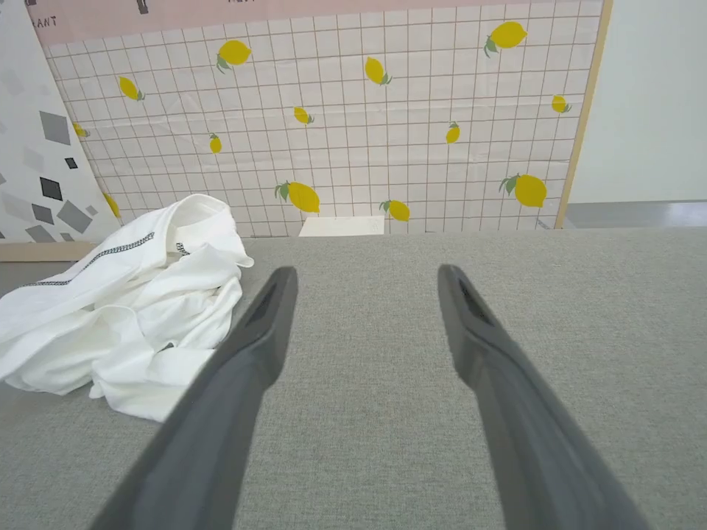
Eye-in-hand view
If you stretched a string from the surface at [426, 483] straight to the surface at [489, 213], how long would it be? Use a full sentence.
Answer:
From the surface at [426, 483] to the surface at [489, 213] it is 846 millimetres.
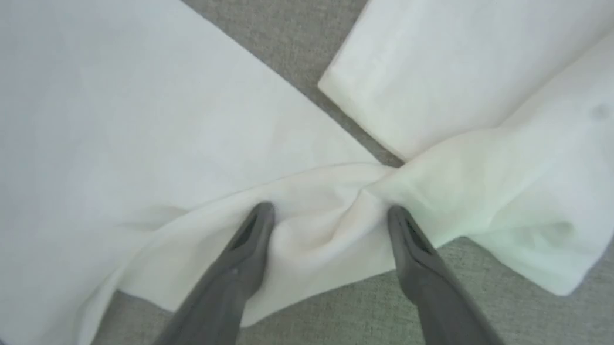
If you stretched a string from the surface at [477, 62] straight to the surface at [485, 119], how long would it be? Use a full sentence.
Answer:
From the surface at [477, 62] to the surface at [485, 119] it is 20 millimetres.
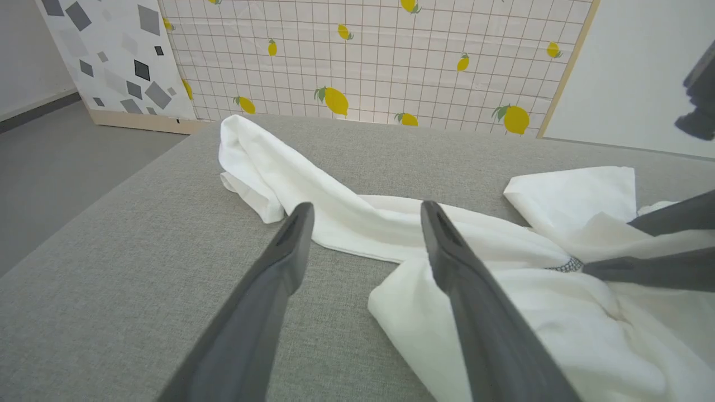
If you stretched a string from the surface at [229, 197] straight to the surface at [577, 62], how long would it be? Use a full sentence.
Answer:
From the surface at [229, 197] to the surface at [577, 62] it is 1133 millimetres.
